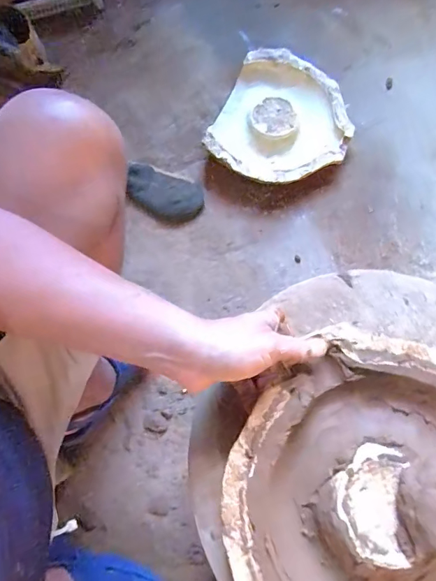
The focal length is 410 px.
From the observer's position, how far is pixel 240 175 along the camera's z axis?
30.22 inches

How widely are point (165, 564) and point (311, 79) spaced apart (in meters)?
0.912

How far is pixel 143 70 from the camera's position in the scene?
0.912 metres

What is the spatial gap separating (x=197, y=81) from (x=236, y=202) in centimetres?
32.4

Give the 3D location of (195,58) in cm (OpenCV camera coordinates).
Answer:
(-5.2, -53.1, 89.8)

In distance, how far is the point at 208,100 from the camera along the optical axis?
0.866 m

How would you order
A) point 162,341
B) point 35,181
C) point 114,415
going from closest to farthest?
point 162,341 < point 35,181 < point 114,415

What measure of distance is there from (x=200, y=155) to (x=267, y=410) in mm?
601

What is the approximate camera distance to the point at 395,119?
0.841 m

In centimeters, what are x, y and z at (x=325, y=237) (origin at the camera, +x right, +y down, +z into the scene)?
(21.2, -10.5, 79.4)

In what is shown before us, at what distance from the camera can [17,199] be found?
0.374 m

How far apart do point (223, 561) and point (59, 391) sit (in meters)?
0.243

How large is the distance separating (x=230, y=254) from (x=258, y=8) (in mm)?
601

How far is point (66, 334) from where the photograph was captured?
0.337m

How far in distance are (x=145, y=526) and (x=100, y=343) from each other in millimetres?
500

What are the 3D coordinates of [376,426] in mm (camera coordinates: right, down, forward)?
(151, 128, 402)

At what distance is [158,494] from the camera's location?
0.714 meters

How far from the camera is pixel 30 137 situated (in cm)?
36.1

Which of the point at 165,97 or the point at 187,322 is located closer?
the point at 187,322

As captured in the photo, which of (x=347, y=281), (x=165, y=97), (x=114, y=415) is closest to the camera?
(x=347, y=281)

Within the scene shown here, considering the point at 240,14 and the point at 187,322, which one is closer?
the point at 187,322

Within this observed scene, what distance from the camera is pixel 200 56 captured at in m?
0.897
